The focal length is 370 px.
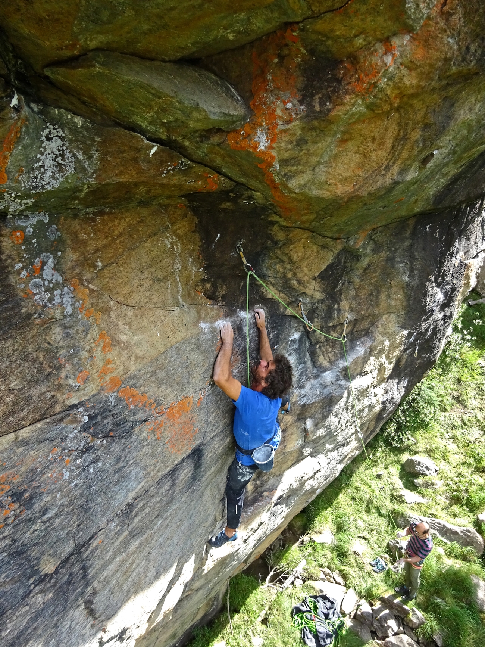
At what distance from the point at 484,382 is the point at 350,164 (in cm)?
624

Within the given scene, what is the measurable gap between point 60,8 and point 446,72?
1.89m

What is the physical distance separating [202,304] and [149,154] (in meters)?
1.22

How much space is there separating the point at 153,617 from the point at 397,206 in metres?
4.00

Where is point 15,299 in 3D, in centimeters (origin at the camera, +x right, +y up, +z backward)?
(-121, 13, -199)

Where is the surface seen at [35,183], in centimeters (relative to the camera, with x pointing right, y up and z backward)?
(-99, 67, -178)

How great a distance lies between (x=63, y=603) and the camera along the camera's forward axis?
2.43 meters

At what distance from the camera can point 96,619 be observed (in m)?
2.64

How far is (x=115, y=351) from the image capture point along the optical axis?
8.10 feet

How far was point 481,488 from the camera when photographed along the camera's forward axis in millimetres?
5770

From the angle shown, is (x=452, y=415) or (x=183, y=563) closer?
(x=183, y=563)

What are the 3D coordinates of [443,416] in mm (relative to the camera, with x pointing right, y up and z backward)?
(3589, -1663, -6672)

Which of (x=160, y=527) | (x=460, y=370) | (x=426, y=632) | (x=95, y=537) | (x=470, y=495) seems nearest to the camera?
(x=95, y=537)

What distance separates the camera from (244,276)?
3.20 meters

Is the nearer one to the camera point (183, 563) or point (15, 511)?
point (15, 511)

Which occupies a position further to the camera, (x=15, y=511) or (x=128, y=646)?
(x=128, y=646)

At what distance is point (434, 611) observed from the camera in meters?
4.93

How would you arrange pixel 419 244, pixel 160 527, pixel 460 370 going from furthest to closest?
pixel 460 370
pixel 419 244
pixel 160 527

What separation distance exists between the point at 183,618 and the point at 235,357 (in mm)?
3060

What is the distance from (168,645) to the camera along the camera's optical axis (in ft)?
13.7

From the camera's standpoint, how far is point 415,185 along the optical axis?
280 cm

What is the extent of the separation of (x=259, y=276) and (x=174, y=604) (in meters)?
3.09

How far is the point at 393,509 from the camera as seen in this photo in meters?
5.87
